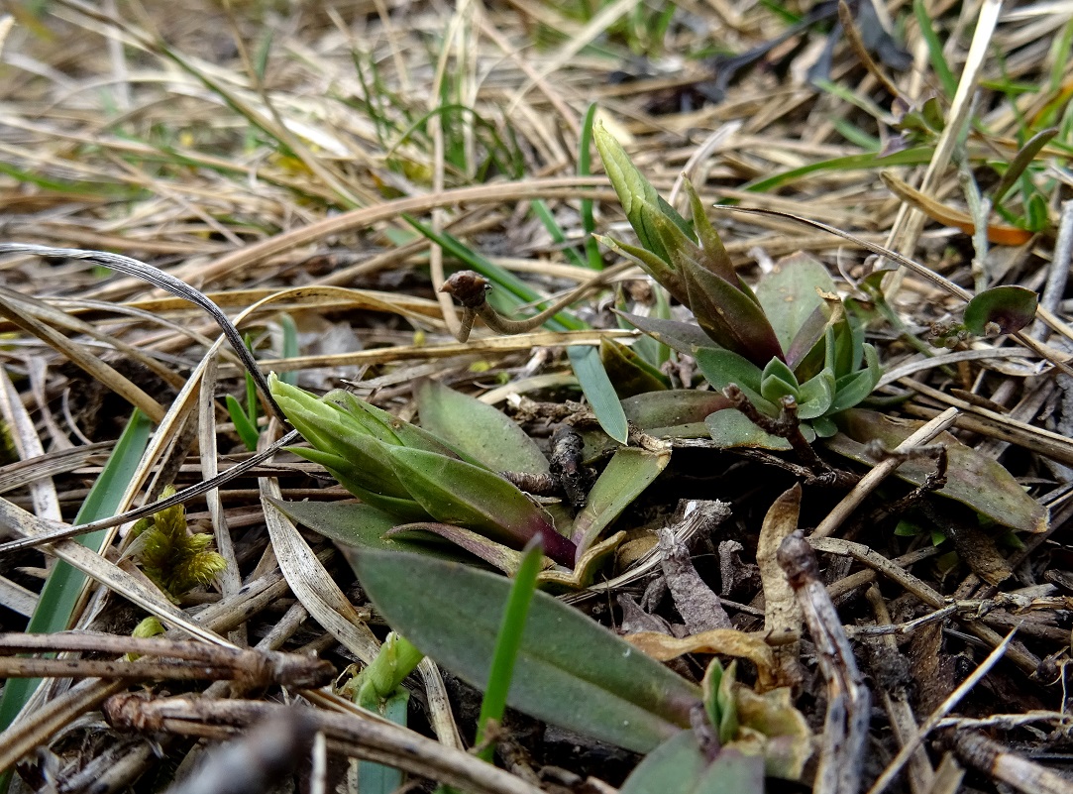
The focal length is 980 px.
Q1. Who is nearer to the camera, the dried grass blade at pixel 313,581 or the green grass blade at pixel 508,644?
A1. The green grass blade.

Q2. At what distance from the camera does the pale dried stalk at pixel 882,473 appear?
A2. About 10.1 cm.

Q3. Of the two, the oval leaf at pixel 547,651 and the small green sprout at pixel 745,321, which one is farther back?
A3. The small green sprout.

Q4. Does point 1004,262 lie farther from the camera than the dried curled leaf at pixel 780,586?
A4. Yes.

Q5. How much farther from the viewer is point 513,385 than point 720,294?
A5. About 2.1 cm.

Q6. Compute the depth of point 121,471 in camera coordinates.
A6. About 11.7 cm.

